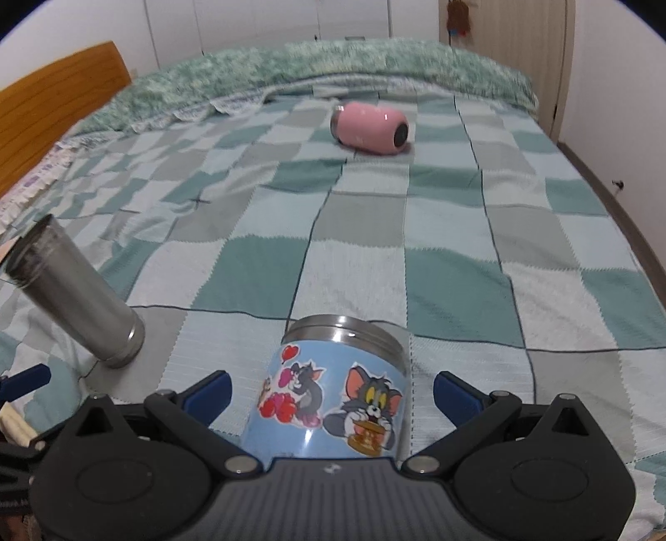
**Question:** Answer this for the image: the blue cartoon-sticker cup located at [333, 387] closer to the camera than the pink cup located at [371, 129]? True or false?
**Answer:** true

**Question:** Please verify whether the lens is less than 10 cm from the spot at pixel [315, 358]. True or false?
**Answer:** false

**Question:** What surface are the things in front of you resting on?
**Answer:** They are resting on a bed.

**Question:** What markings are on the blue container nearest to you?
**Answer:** Cartoon cat and mouse stickers with red hearts

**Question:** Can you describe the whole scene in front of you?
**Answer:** I see a bed with a green, grey and white checked cover, and a blue cup with cartoon stickers close to my black gripper. A silver metal tumbler leans over at the left, and a pink cup-like container lies on its side further back. Behind the bed are white cabinets and a wooden door, with a wooden headboard at the left.

